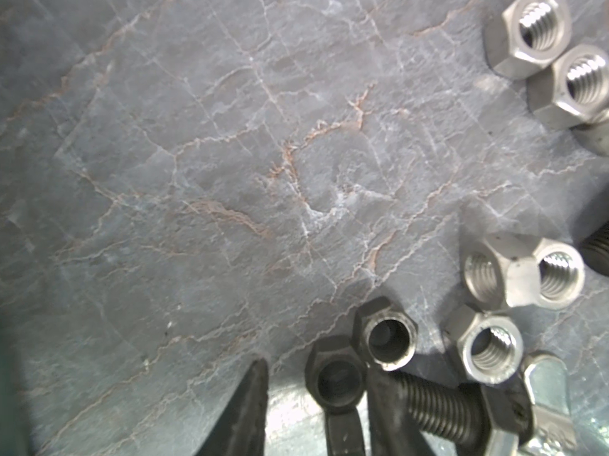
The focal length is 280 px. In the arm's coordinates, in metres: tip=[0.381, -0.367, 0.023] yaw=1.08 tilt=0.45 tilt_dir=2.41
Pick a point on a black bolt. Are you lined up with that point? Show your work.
Black bolt: at (435, 405)
Spot straight below the gripper: (314, 373)
Error right in the picture ≈ 0.041 m
Error up in the picture ≈ -0.010 m
Picture right, in the arm's axes = (cos(yaw), sin(yaw)) = (cos(1.08), sin(1.08)) = (0.471, 0.882)
Picture up, in the arm's axes = (-sin(yaw), cos(yaw)) = (-0.882, 0.471)
Move = error right × picture right + error up × picture up = 0.041 × (0.471, 0.882) + (-0.010) × (-0.882, 0.471) = (0.028, 0.031) m
Target = tip + move = (0.381, -0.367) + (0.028, 0.031) = (0.409, -0.336) m
Length of the move = √(0.028² + 0.031²) = 0.042 m
Lined up (within 0.02 m)? 0.042 ≥ 0.02, so no
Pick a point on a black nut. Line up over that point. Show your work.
Black nut: at (337, 381)
Spot straight below the gripper: (314, 373)
Error right in the picture ≈ 0.008 m
Error up in the picture ≈ -0.004 m
Picture right, in the arm's axes = (cos(yaw), sin(yaw)) = (cos(1.08), sin(1.08)) = (0.471, 0.882)
Picture up, in the arm's axes = (-sin(yaw), cos(yaw)) = (-0.882, 0.471)
Move = error right × picture right + error up × picture up = 0.008 × (0.471, 0.882) + (-0.004) × (-0.882, 0.471) = (0.007, 0.005) m
Target = tip + move = (0.381, -0.367) + (0.007, 0.005) = (0.388, -0.362) m
Length of the move = √(0.007² + 0.005²) = 0.009 m
Lined up before the move (within 0.02 m)? 0.009 < 0.02, so yes
